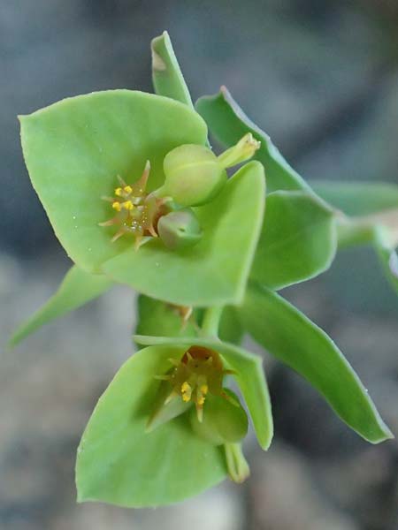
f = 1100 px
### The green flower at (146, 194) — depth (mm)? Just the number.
50

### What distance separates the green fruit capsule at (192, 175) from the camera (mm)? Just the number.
46

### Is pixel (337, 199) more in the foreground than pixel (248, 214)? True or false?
False.

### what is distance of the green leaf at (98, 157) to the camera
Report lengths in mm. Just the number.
49

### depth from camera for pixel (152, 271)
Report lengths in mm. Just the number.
45

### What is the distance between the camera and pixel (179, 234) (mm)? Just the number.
46

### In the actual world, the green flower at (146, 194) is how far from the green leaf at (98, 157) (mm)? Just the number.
3

